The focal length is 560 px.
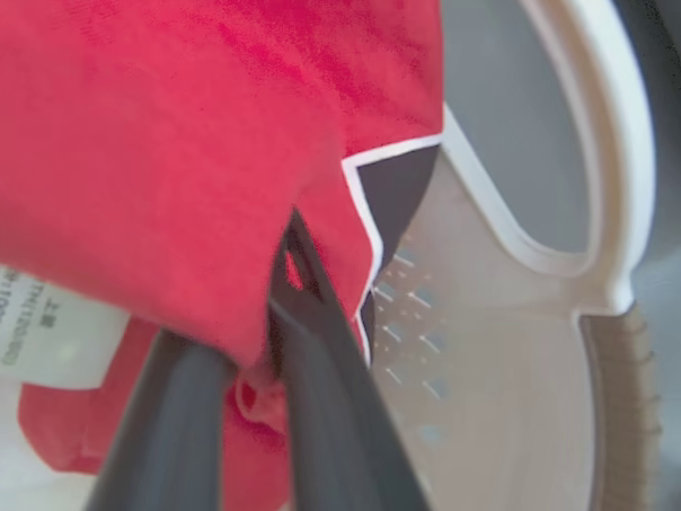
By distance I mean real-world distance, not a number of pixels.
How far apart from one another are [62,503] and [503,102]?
11.63 inches

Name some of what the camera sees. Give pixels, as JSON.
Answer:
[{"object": "red clothing", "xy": [88, 72]}]

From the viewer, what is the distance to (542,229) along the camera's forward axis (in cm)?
34.6

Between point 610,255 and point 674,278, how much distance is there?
34.3 cm

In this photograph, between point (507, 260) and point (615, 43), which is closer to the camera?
point (615, 43)

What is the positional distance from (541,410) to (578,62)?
0.255 ft

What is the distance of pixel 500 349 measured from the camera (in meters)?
0.136

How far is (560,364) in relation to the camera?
0.127 m

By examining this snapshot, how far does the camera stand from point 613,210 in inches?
3.96

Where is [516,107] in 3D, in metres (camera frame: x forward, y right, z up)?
(0.331, 0.103, 0.088)

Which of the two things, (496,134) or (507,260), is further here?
(496,134)

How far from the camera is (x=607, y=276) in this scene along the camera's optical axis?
11.0 centimetres

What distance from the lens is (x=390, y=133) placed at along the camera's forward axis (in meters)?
0.117

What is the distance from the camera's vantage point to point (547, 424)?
13.1 cm

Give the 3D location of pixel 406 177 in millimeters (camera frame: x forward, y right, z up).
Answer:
(118, 14, 17)

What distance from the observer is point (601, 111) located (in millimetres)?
89
